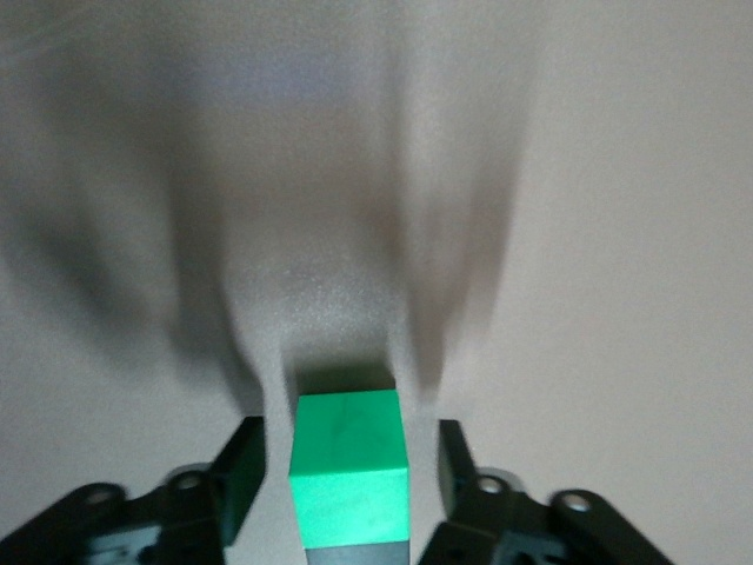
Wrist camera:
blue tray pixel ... Blue tray not visible
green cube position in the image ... (x=347, y=465)
